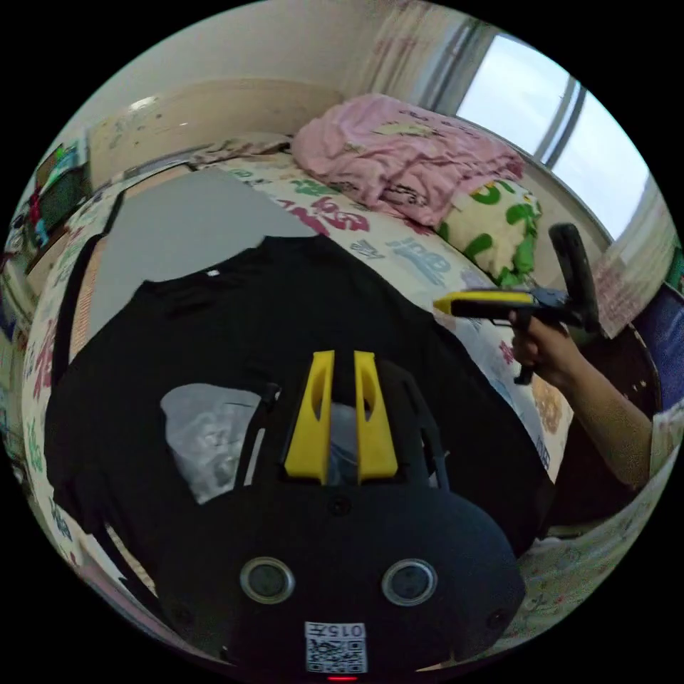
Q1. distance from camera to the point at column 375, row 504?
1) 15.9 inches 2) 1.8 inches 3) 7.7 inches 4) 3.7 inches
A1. 2

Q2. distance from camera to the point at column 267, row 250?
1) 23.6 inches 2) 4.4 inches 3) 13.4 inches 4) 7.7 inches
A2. 3

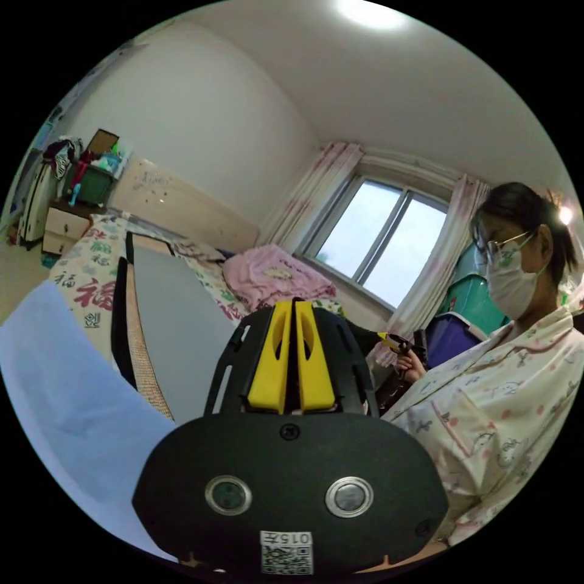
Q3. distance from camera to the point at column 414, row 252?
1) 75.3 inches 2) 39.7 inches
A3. 1

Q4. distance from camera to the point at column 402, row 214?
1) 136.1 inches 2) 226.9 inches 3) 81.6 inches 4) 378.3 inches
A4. 3

